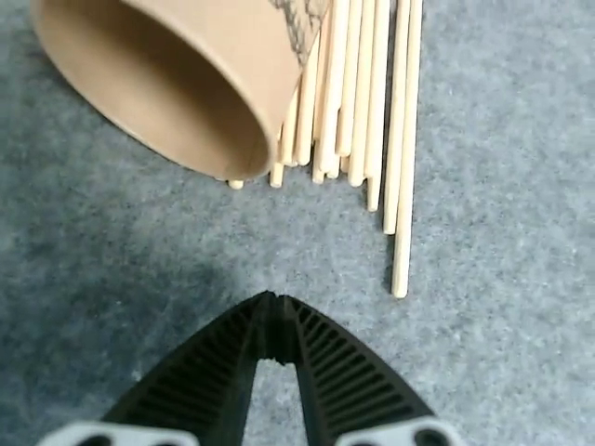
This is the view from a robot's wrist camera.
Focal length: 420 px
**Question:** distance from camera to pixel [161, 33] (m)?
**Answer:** 0.146 m

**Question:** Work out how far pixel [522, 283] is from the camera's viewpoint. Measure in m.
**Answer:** 0.164 m

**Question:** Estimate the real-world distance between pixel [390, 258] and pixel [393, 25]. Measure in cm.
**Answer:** 10.7 cm

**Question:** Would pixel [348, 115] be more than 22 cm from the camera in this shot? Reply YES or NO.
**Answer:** NO

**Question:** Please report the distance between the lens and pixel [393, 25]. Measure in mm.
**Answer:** 189 mm

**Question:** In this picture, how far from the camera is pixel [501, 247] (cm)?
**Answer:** 16.7 cm

